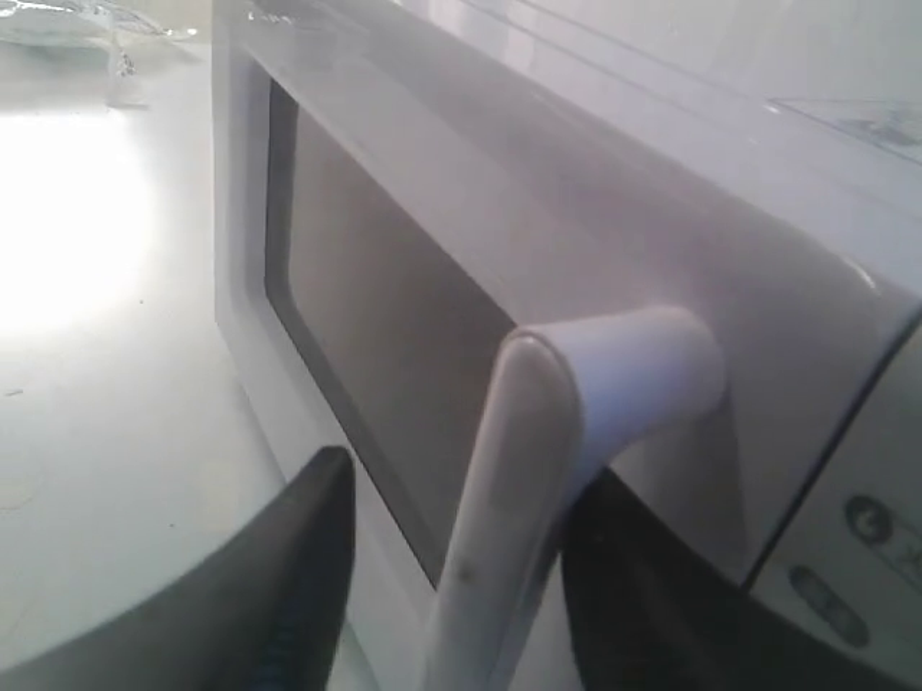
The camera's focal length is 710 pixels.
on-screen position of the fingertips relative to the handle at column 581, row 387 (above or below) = below
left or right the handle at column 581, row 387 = right
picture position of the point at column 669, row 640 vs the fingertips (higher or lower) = lower
